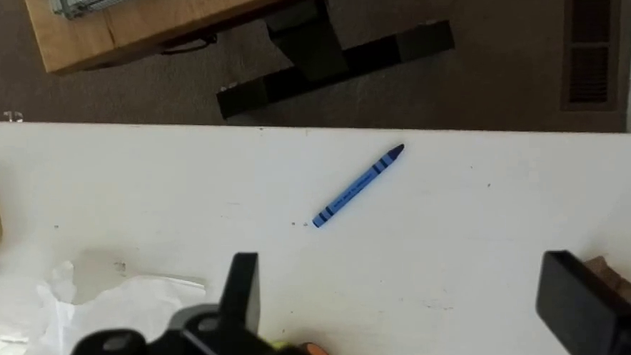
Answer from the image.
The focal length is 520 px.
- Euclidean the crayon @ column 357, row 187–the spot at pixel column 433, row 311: 4.2 in
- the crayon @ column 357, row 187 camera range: 15.0 in
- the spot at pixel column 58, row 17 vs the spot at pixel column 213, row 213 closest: The spot at pixel column 213, row 213
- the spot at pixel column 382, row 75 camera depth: 52.7 in
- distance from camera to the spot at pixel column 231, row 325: 4.5 in
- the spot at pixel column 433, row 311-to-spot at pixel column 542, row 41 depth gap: 36.2 in
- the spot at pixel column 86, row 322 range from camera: 15.2 in
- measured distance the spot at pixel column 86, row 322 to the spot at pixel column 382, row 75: 42.3 in
